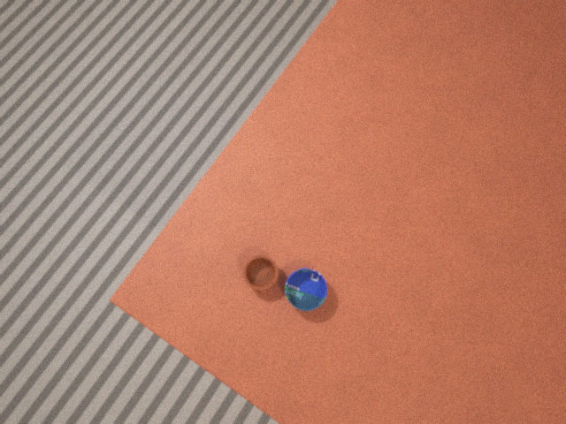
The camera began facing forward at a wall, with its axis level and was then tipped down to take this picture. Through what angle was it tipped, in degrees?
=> 73
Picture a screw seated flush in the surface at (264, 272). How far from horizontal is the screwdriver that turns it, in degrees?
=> 90
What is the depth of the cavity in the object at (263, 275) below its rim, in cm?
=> 1.8
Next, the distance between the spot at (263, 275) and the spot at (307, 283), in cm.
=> 7.1
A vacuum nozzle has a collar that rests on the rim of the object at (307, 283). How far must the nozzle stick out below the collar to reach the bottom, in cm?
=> 1.8
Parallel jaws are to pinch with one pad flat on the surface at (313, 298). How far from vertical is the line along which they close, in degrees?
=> 0
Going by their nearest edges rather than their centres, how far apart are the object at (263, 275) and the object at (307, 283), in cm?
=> 1.5
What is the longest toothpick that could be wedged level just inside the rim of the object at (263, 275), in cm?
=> 4.6
